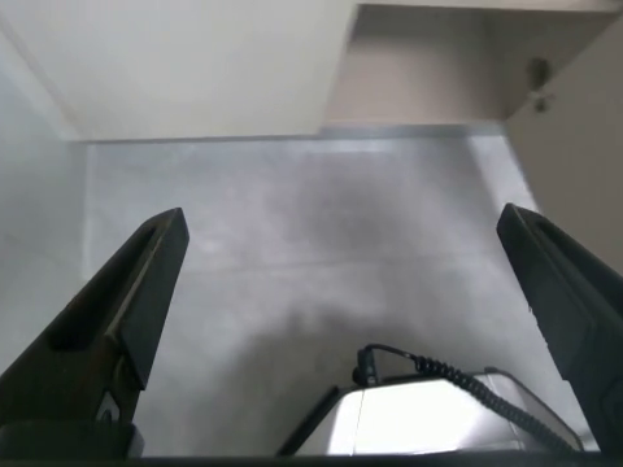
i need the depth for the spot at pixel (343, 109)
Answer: 0.794 m.
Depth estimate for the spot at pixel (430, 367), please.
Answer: 0.570 m.
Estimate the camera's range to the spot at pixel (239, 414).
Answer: 0.745 m.
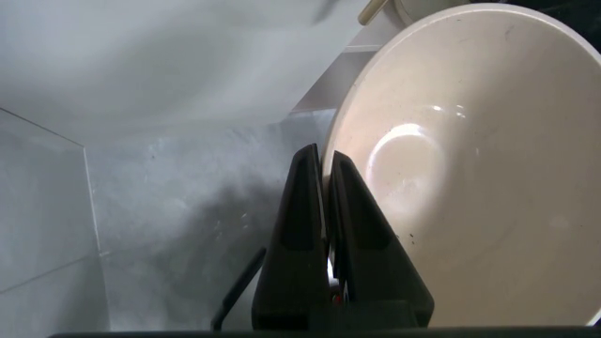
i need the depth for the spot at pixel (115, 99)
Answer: 0.336 m.
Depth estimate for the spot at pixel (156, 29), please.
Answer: 0.223 m.
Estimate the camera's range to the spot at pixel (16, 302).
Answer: 0.400 m.
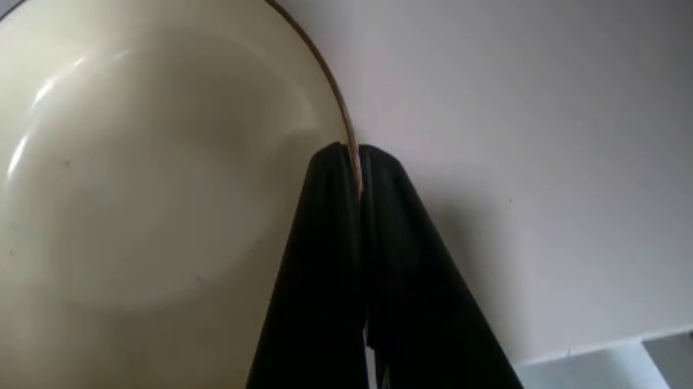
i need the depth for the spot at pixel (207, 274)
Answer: 0.159 m.
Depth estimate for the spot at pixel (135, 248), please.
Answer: 0.164 m.
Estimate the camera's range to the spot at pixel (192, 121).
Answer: 0.164 m.
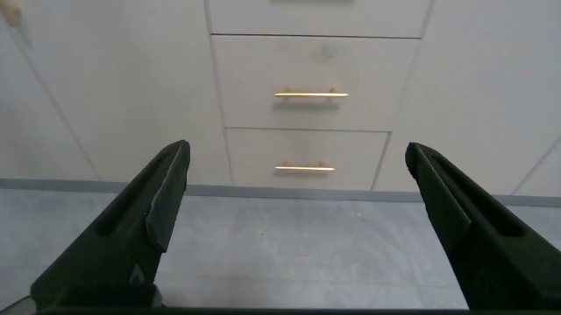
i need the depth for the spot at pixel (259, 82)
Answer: 0.635 m.
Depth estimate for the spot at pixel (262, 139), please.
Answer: 0.756 m.
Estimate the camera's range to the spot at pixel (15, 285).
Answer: 0.733 m.
